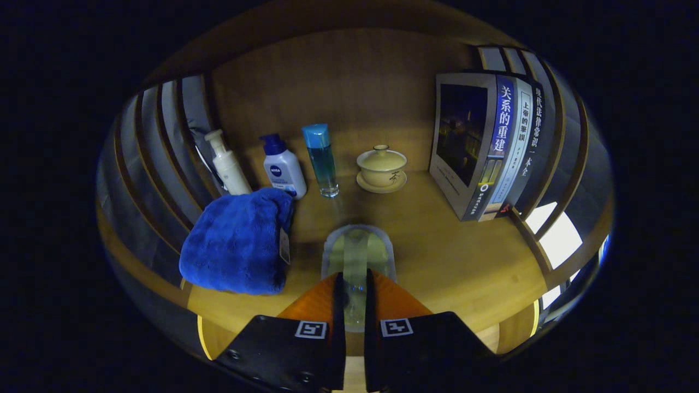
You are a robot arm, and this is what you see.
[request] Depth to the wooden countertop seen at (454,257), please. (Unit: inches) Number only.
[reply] 6.5
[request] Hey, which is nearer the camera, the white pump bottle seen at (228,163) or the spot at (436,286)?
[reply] spot at (436,286)
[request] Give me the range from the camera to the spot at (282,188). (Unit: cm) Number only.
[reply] 30.3
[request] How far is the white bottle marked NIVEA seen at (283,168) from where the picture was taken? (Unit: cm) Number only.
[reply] 27.9
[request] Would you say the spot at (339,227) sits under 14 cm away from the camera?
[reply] No
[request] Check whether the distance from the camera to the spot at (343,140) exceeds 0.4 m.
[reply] No
